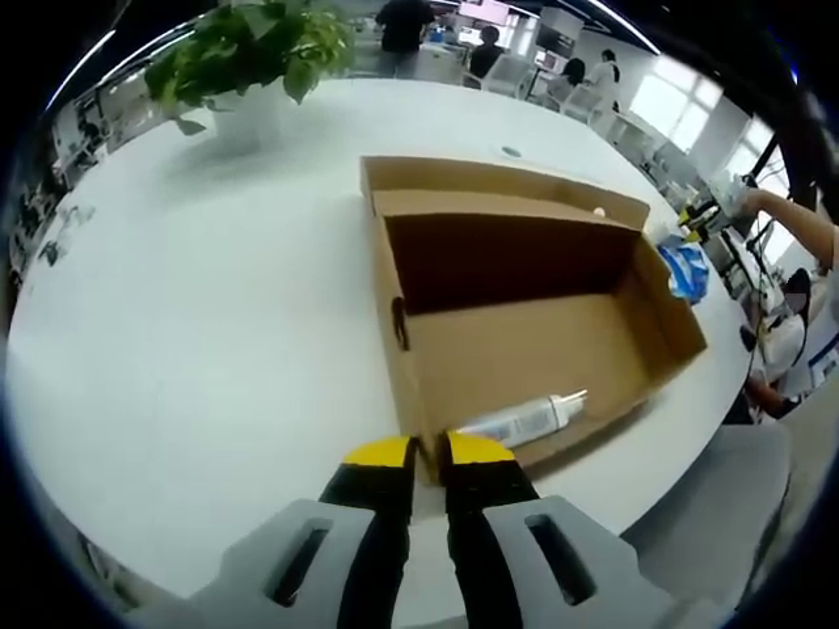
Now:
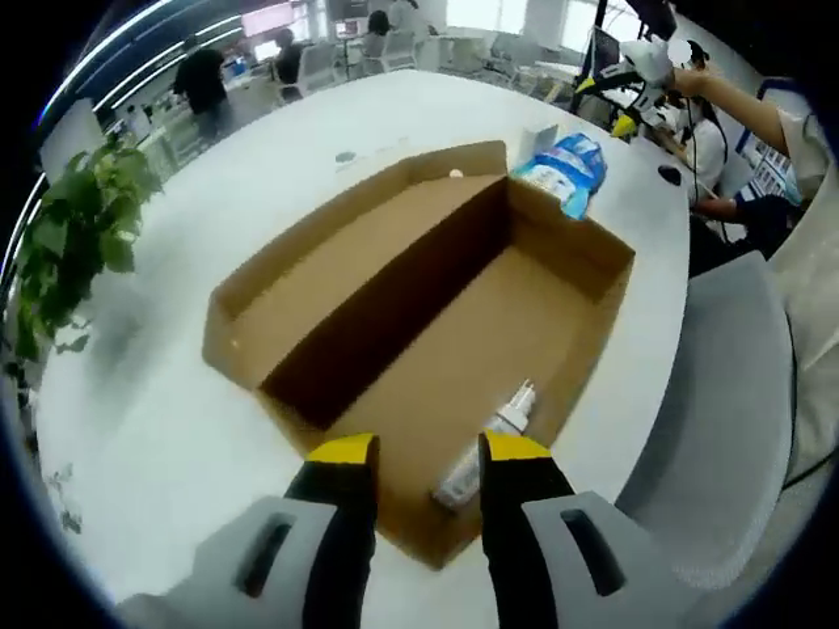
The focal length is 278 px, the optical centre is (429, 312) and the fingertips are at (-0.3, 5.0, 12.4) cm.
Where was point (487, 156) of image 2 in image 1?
[630, 211]
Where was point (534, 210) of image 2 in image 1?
[648, 268]
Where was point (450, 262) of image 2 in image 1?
[566, 266]
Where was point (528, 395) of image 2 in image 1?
[577, 403]
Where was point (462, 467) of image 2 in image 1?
[495, 424]
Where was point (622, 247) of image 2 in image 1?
[699, 335]
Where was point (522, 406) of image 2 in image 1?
[568, 408]
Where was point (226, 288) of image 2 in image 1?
[374, 161]
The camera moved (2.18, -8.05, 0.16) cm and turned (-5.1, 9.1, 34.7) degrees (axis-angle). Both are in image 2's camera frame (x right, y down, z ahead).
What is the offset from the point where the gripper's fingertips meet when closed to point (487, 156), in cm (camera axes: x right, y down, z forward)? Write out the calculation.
Match in image 1: (630, 211)
Lens distortion: too large to triangulate
Depth: about 26.0 cm
Right of the camera: about 6.1 cm
Down from the camera: about -16.8 cm
From the fingertips = (right, down, depth) - fingertips = (6.1, -16.8, 26.0) - (-0.3, 5.0, 12.4) = (6.4, -21.8, 13.6) cm
Between the fingers? no
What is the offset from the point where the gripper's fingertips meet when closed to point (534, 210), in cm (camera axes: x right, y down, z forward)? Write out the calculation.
Match in image 1: (648, 268)
Lens distortion: too large to triangulate
Depth: about 25.8 cm
Right of the camera: about 10.8 cm
Down from the camera: about -10.5 cm
From the fingertips = (right, down, depth) - fingertips = (10.8, -10.5, 25.8) - (-0.3, 5.0, 12.4) = (11.1, -15.5, 13.4) cm
Between the fingers? no
